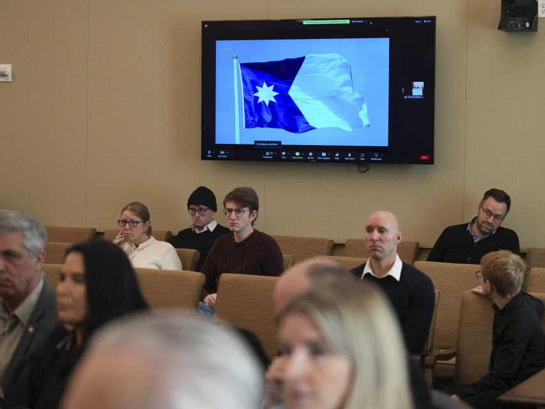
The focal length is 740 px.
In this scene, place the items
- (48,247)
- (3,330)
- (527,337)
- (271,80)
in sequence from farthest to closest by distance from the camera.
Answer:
1. (271,80)
2. (48,247)
3. (527,337)
4. (3,330)

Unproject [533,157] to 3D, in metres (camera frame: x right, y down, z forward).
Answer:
(2.21, -0.40, 6.27)

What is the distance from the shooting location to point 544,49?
6.19 metres

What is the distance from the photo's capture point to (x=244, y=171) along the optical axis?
7.00m

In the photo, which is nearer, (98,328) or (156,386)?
(156,386)

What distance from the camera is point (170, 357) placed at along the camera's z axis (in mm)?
600

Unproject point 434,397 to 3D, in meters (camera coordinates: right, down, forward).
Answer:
(0.39, 0.46, 1.77)

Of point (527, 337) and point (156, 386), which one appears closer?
point (156, 386)

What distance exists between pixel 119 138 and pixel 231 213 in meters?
2.46

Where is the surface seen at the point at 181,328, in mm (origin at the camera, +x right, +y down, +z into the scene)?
(-78, 107, 644)

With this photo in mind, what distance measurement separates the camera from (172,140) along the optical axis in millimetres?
7198

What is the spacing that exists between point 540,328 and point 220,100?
13.4ft

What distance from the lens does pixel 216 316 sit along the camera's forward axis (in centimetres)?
392

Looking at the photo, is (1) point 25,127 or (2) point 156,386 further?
(1) point 25,127

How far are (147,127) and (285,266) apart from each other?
265 cm

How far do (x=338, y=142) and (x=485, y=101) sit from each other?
130cm

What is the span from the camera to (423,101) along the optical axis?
20.7ft

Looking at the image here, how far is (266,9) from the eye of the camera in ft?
22.5

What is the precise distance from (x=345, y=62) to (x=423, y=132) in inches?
36.5

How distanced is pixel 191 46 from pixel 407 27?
2087 mm

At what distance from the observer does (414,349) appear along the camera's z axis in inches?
147

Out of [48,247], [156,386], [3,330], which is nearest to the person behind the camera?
[156,386]

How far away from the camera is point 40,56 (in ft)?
24.7
